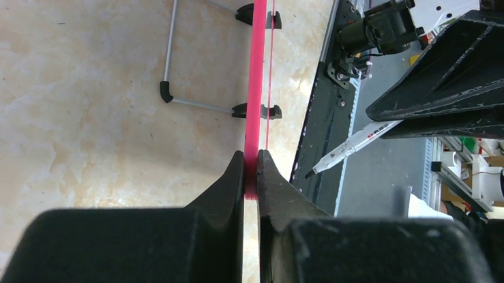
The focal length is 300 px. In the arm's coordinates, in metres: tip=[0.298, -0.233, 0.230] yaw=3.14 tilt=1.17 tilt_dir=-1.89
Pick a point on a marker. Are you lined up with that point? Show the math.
Marker: at (373, 131)
Where the gripper would land, going straight down: (133, 168)
Gap right in the picture ≈ 0.079 m
Gap up in the picture ≈ 0.018 m
Picture right, in the arm's axes = (cos(yaw), sin(yaw)) = (cos(3.14), sin(3.14)) = (-1.000, 0.002)
Picture up, in the arm's axes = (-sin(yaw), cos(yaw)) = (-0.002, -1.000)
Move = gap right × picture right + gap up × picture up = 0.079 × (-1.000, 0.002) + 0.018 × (-0.002, -1.000) = (-0.079, -0.018) m
New position = tip + move = (0.298, -0.233) + (-0.079, -0.018) = (0.219, -0.251) m
Length of the move = √((-0.079)² + (-0.018)²) = 0.081 m
Lined up (within 0.02 m)? 0.081 ≥ 0.02, so no
